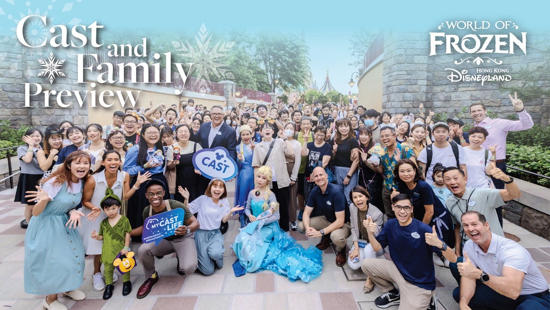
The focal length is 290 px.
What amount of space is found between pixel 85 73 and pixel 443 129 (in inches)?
430

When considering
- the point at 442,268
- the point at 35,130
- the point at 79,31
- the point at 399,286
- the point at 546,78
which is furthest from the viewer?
the point at 79,31

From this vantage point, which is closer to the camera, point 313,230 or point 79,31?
point 313,230

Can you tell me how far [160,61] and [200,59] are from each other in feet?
14.4

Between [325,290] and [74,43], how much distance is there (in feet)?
35.8

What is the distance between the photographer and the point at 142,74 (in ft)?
46.6

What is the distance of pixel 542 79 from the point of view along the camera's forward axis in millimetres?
8086

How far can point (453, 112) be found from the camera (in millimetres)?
9711

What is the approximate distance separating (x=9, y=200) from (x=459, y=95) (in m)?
12.8

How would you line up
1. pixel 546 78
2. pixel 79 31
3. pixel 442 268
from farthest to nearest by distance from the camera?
pixel 79 31
pixel 546 78
pixel 442 268

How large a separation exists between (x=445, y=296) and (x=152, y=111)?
575 centimetres

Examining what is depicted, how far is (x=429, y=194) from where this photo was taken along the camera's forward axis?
3209 mm

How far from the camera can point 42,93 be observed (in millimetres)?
9891

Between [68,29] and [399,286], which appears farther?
[68,29]

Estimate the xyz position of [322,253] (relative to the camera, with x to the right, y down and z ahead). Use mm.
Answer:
(654, 1346, 3938)

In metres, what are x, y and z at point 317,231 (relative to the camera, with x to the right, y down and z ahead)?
(0.53, 0.96, 3.60)

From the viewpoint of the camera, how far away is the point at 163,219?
3.16 meters

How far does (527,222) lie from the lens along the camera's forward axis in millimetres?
4629

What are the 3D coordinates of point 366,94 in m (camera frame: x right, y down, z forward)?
(5.17, -3.40, 16.27)

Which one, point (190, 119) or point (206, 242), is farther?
point (190, 119)

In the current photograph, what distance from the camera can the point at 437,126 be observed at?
381cm

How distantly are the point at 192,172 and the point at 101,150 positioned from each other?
1218 mm

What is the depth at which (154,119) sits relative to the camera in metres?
6.41
